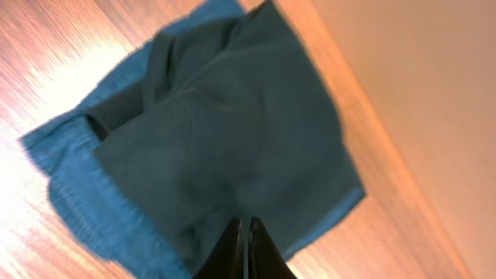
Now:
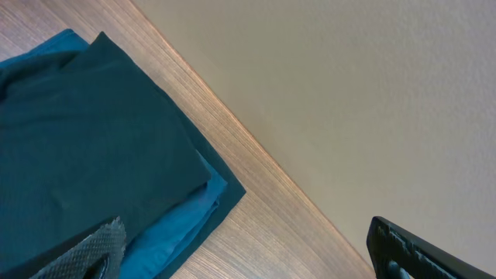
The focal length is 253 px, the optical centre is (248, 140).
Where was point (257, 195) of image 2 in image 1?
[374, 199]
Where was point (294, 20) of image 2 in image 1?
out of view
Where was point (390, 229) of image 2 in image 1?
on the gripper
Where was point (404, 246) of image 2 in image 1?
on the gripper
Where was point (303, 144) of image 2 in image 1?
[457, 156]
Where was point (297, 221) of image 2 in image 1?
[412, 235]
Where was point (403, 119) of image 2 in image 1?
out of view
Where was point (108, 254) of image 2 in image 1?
on the gripper
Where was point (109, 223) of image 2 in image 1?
on the gripper
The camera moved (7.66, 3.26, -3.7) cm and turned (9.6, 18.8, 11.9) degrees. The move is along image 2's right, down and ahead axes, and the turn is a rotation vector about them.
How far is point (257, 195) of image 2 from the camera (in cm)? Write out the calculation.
In image 1: (374, 199)
Lens distortion: small
Corrected for the turn = (374, 199) rotated by (-9.6, -18.8, -11.9) degrees = (298, 219)
Parallax in x = 298 - 257 = 41 px
Pixels from centre = 298 - 248 = 50 px
Depth = (focal length · move right - pixels from centre · move ahead) / parallax = (253 · 7.66 - 50 · (-3.7)) / 41 = (1937.98 - (-185)) / 41 = 2122.98 / 41 = 51.8 cm
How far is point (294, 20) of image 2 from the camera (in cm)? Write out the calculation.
In image 1: out of view, so can't triangulate
Estimated depth ≈ 33.4 cm
